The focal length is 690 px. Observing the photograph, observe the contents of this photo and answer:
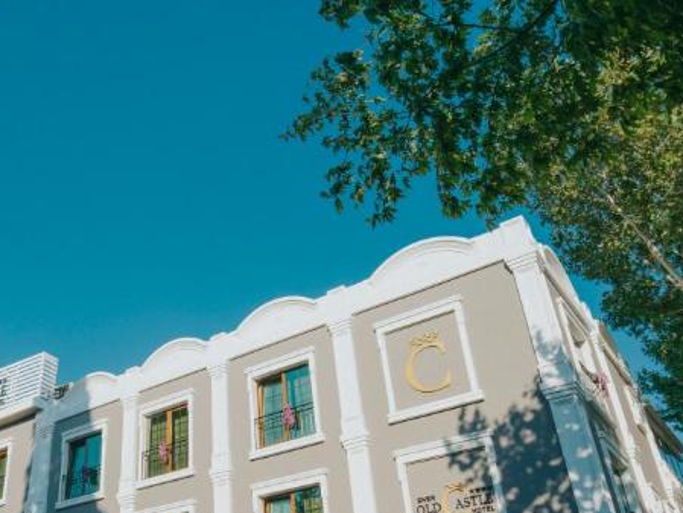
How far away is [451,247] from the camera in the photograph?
18242mm

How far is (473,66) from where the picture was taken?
10.9m

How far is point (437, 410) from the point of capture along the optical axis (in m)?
16.4

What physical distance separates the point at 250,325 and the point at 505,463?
8.10 metres

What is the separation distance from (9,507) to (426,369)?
49.5 ft

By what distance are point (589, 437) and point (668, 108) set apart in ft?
22.0

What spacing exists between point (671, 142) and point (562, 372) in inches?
308

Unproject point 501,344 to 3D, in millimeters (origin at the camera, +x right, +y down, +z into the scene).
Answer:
(3410, 2107, 16614)

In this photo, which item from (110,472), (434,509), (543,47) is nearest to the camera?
(543,47)

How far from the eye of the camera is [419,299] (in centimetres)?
1805

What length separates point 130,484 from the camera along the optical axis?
62.4ft

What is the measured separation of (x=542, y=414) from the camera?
1549cm

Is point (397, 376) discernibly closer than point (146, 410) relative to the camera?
Yes

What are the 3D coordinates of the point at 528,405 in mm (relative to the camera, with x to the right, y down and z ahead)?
(3822, 3296, 15703)

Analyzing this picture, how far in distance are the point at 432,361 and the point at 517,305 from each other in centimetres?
224

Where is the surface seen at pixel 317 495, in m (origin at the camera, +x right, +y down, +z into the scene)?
(-0.63, 5.92, 16.62)

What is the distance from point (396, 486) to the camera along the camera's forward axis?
15.8 meters

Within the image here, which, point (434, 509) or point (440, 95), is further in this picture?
point (434, 509)

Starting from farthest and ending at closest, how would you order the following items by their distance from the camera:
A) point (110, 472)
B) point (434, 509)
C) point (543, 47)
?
point (110, 472) → point (434, 509) → point (543, 47)

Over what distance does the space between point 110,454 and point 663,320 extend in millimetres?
18238

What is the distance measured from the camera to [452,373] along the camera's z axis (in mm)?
16769

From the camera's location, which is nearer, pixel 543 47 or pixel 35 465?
pixel 543 47

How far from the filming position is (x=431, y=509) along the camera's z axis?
50.5ft
